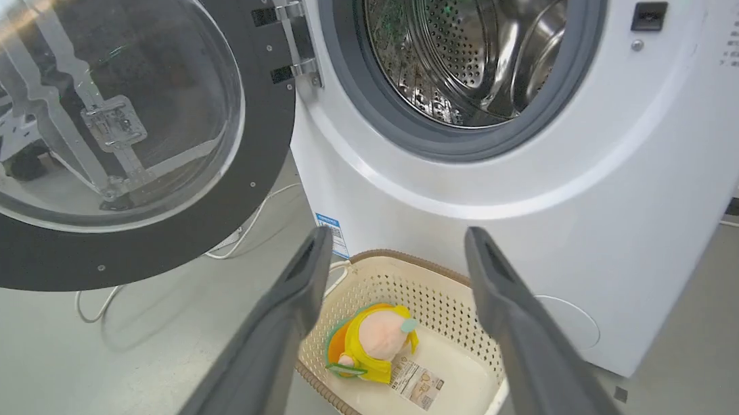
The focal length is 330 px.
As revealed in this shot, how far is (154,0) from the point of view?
0.38 metres

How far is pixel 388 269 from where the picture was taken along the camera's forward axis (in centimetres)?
57.4

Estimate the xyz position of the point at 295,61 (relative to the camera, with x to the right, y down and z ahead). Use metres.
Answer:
(-0.108, -0.215, 0.501)

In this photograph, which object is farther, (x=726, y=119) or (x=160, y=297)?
(x=160, y=297)

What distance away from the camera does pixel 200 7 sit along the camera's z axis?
406 mm

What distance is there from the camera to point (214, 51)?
0.43m

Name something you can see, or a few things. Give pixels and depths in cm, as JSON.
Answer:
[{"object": "washing machine", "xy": [567, 179], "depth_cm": 35.6}, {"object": "door", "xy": [161, 247], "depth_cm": 47.7}]

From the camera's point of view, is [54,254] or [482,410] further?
[482,410]

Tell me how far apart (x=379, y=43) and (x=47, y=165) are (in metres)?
0.45

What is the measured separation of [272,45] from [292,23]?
45mm

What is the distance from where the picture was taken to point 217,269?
872mm

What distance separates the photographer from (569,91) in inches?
12.40

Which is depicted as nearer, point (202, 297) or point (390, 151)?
point (390, 151)

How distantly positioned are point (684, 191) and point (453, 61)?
0.52m

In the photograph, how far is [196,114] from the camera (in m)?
0.46

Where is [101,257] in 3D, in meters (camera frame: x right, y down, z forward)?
(-0.339, 0.064, 0.432)

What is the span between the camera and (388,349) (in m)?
0.45

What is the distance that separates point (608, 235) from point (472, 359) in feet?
0.98
